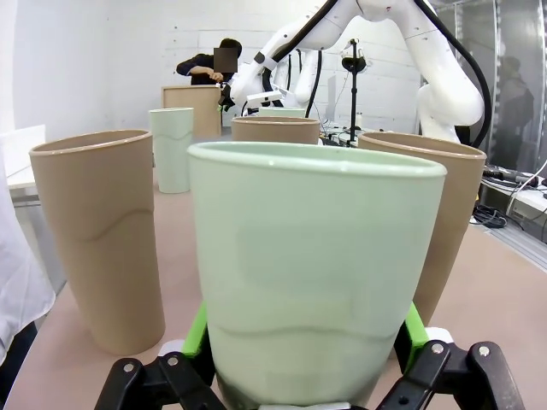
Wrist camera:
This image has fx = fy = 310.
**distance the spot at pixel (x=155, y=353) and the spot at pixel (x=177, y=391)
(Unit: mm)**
157 mm

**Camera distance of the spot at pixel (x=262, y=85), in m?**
0.733 m

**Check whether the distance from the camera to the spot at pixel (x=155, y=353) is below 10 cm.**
Nope

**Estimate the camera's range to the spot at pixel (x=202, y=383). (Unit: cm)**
8.0 cm

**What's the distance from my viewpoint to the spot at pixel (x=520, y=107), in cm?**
225.8 cm

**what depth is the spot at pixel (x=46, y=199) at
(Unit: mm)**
147 mm

